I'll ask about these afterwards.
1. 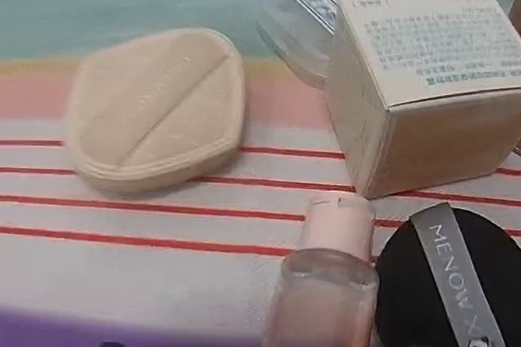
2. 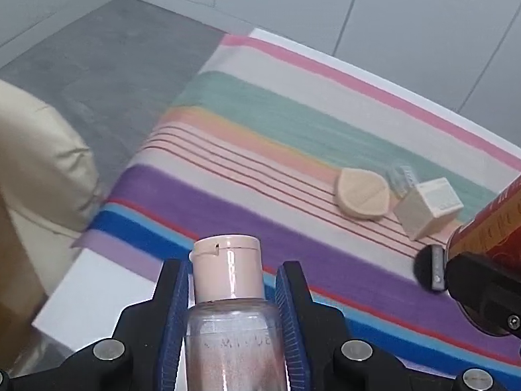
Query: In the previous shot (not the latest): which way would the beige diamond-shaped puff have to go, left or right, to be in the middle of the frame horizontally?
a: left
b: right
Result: b: right
